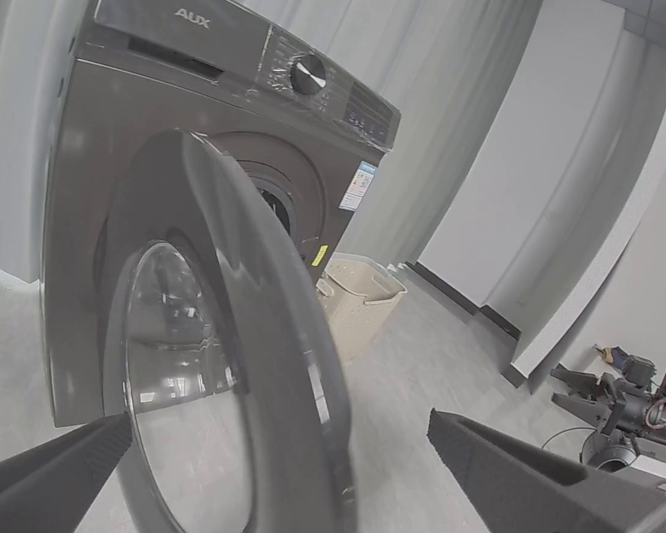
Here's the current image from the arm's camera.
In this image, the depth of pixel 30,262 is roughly 65.9 cm.
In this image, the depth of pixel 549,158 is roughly 224.7 cm.
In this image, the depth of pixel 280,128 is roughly 44.2 cm.
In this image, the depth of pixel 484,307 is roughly 274.3 cm.
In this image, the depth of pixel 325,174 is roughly 57.6 cm.
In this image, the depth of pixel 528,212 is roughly 238.5 cm.
